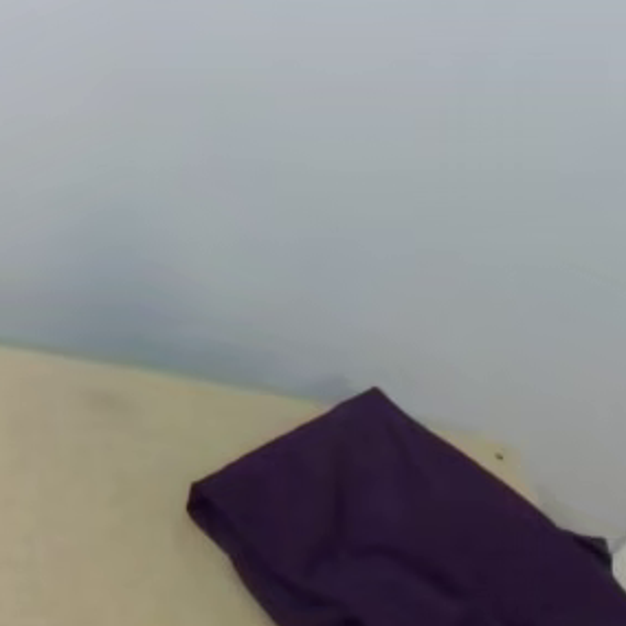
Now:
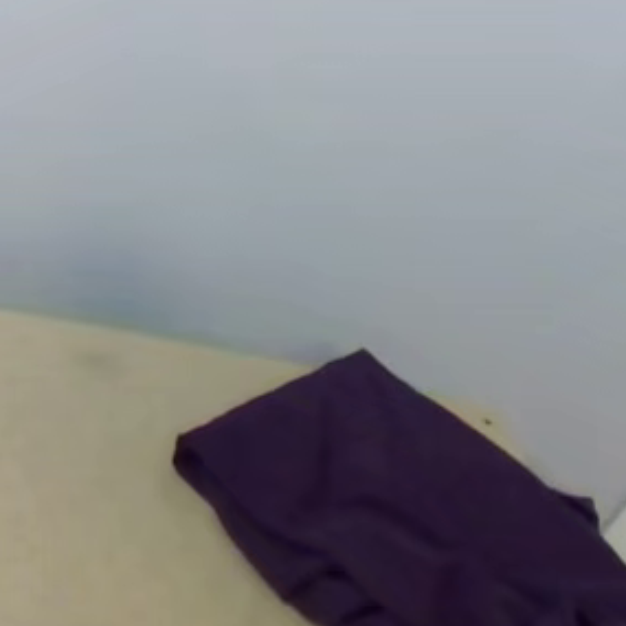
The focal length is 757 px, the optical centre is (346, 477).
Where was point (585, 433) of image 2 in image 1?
[593, 463]
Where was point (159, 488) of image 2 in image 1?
[173, 535]
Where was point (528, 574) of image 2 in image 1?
[541, 619]
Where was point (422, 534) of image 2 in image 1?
[436, 581]
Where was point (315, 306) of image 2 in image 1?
[324, 340]
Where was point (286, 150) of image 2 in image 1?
[296, 184]
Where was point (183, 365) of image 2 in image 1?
[193, 404]
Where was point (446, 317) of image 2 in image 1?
[456, 350]
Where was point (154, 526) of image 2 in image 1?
[167, 572]
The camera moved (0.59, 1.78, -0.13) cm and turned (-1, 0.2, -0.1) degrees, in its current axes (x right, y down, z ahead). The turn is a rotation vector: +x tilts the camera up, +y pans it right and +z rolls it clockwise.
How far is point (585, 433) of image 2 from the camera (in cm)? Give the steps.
Match in image 1: (593, 463)
Lens distortion: too large to triangulate
Depth by eye ≈ 75.4 cm
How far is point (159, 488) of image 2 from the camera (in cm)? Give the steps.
Match in image 1: (173, 535)
Lens distortion: small
Corrected for the turn = (173, 535) rotated by (1, -0.2, 0.1) degrees = (170, 521)
Parallax in y = 521 − 488 = 33 px
Pixels from centre = 521 − 477 = 44 px
Depth = (focal length × move down − pixels from centre × move ahead) / parallax = (757 × 1.78 − 44 × (-0.13)) / 33 = (1347.46 − (-5.72)) / 33 = 1353.18 / 33 = 41.0 cm
